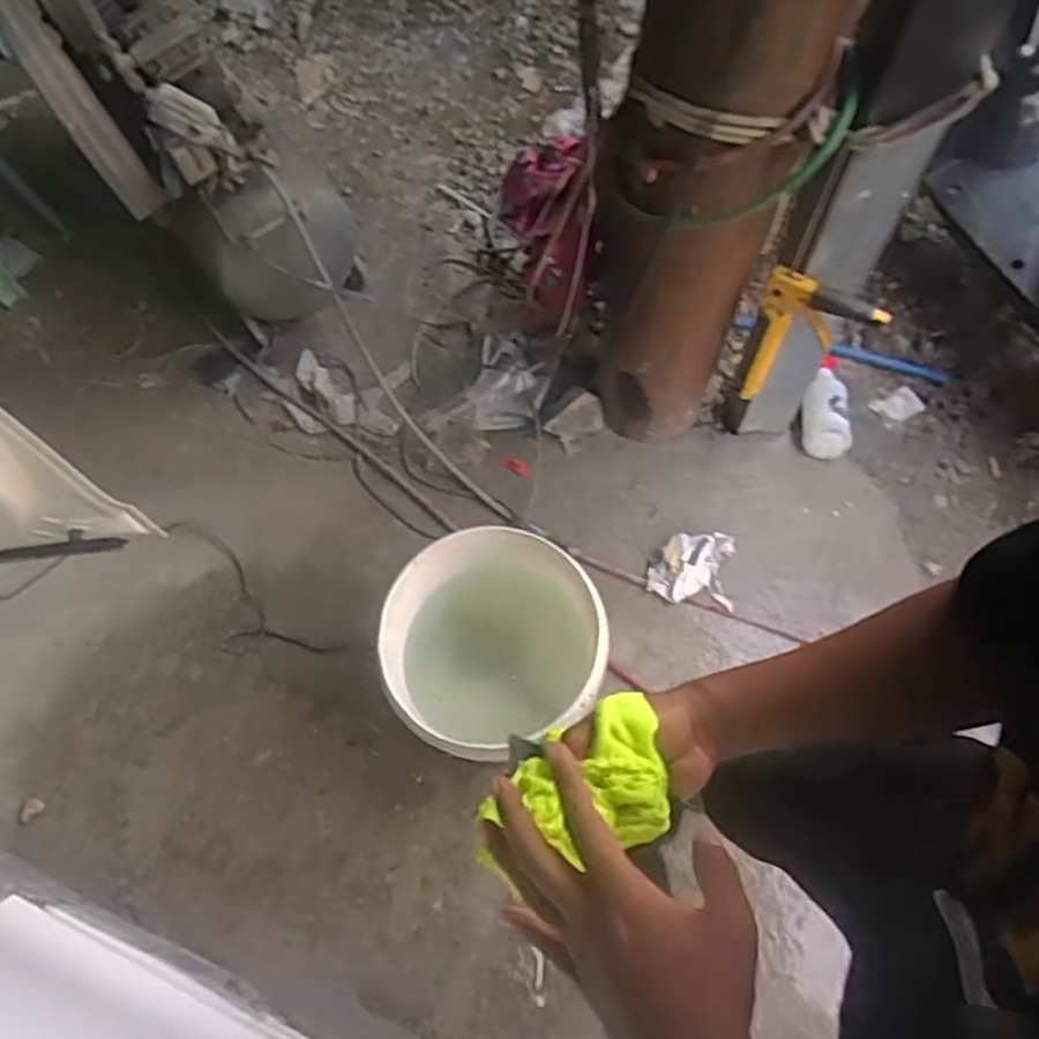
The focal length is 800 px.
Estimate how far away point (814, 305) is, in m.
1.22
